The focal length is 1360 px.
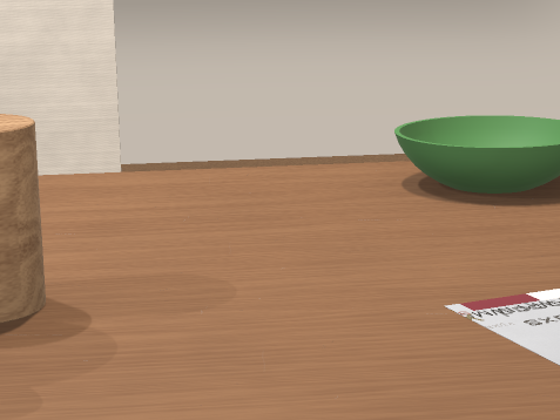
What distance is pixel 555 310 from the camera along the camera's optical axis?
0.574 metres

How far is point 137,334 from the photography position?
21.73 inches

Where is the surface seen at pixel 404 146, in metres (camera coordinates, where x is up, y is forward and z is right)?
(0.038, 0.807, 0.074)

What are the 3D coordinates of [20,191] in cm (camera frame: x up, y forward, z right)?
(0.8, 56.8, -10.8)

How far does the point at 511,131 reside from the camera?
870mm

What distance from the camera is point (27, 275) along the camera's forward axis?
0.577 meters

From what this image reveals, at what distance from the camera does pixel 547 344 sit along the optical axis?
20.88 inches

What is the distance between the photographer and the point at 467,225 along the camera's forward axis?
725 millimetres

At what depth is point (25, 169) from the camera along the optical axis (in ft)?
1.868

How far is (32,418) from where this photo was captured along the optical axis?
464 mm

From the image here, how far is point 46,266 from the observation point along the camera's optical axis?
2.160 ft
